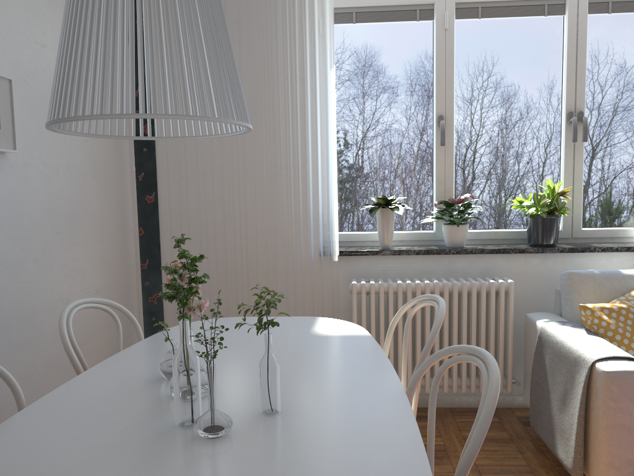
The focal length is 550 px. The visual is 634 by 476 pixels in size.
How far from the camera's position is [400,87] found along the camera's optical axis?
3316mm

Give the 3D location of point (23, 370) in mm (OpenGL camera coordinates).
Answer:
(-1140, -478, -2130)

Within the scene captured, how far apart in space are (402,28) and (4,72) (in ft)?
7.17

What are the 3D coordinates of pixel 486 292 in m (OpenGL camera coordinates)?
(0.92, -0.24, -2.99)

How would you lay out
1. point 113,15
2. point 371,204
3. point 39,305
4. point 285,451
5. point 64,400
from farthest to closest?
point 371,204, point 39,305, point 64,400, point 285,451, point 113,15

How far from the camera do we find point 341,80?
3.33m

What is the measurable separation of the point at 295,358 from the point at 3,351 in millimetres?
1135

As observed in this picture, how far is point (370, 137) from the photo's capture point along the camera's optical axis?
11.0ft

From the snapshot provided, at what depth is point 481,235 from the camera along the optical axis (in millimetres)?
3339

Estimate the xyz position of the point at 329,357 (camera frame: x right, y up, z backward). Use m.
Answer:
(0.04, -0.33, -1.67)

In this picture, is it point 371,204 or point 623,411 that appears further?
point 371,204

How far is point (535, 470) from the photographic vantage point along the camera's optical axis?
98.0 inches

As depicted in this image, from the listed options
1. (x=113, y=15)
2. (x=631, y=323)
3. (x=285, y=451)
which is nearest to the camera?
(x=113, y=15)

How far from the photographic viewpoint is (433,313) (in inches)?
118

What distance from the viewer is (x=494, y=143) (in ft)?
10.9

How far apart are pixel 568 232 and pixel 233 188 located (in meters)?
2.01

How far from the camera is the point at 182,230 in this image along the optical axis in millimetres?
3136

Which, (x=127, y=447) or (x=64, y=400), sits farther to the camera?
(x=64, y=400)

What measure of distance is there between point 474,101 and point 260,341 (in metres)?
2.19

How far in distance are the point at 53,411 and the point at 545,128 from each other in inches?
119

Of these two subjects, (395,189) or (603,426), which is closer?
(603,426)

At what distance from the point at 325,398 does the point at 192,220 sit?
2.01m

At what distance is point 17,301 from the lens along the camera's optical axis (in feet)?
6.89
